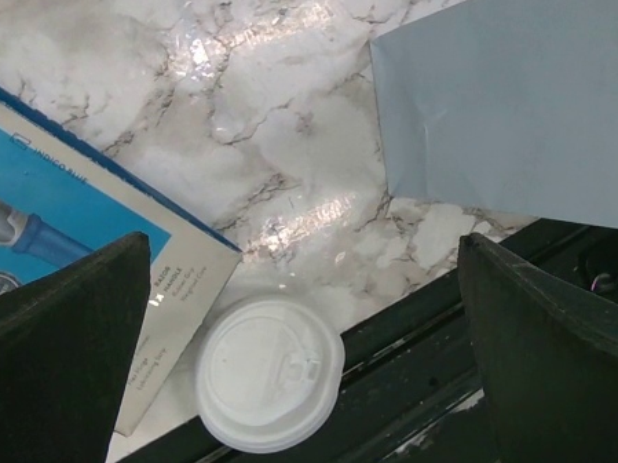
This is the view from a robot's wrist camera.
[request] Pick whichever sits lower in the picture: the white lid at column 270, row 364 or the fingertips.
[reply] The white lid at column 270, row 364
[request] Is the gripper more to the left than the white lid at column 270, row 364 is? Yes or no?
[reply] No
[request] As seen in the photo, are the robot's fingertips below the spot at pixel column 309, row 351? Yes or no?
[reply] No
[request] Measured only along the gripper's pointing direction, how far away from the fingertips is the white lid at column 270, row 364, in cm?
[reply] 4.3
